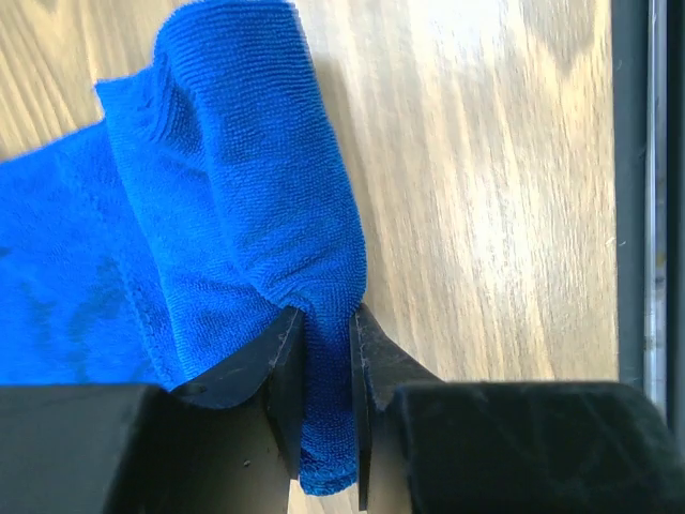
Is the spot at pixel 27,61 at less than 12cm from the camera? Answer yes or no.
no
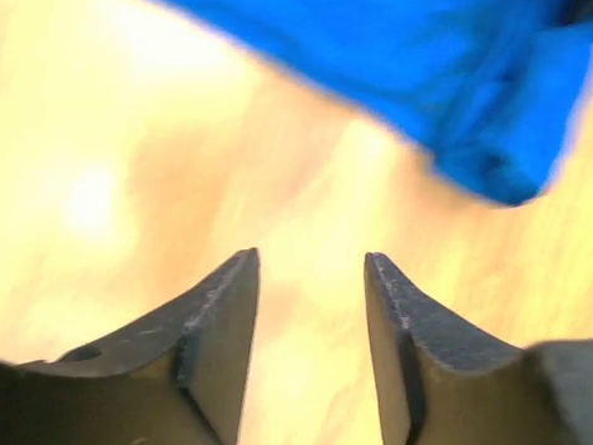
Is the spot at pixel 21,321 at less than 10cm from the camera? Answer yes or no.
no
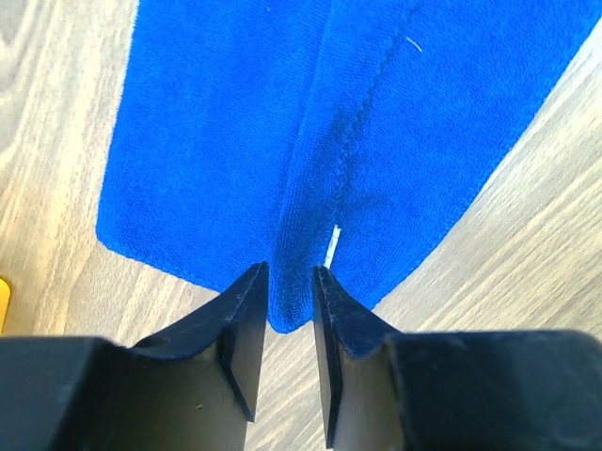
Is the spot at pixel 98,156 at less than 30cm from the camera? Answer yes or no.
yes
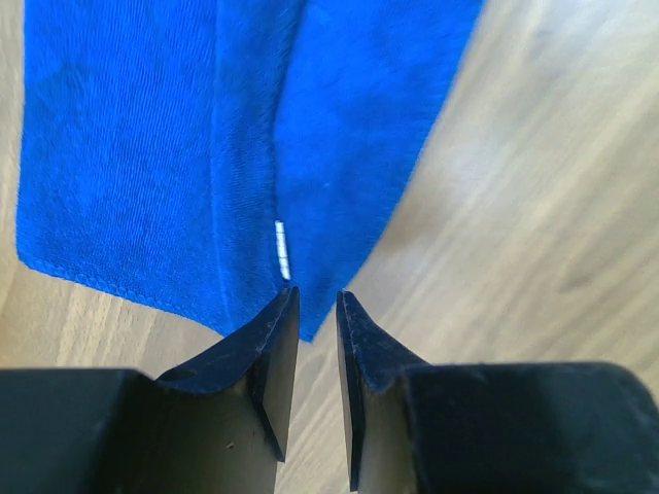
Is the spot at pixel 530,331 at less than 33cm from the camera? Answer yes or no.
yes
